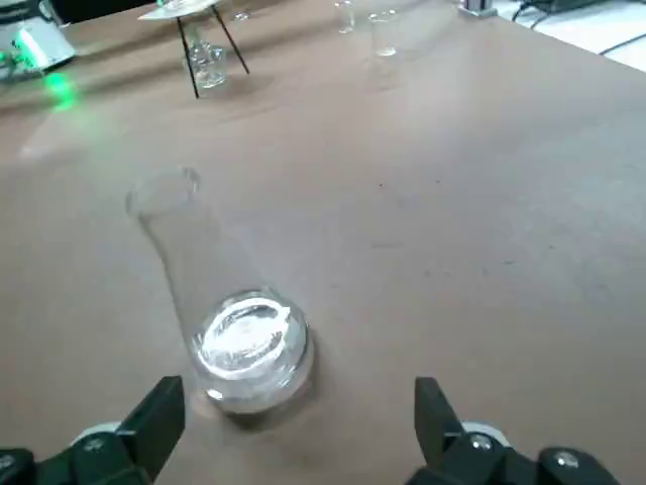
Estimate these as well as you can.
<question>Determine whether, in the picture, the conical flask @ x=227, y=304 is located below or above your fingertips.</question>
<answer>In the picture, the conical flask @ x=227, y=304 is above the fingertips.</answer>
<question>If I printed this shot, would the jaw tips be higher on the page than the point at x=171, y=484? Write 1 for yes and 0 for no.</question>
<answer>1.</answer>
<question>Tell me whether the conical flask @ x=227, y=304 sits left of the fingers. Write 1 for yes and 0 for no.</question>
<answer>1</answer>
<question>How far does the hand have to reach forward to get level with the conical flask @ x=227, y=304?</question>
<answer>The conical flask @ x=227, y=304: 12.6 centimetres.</answer>
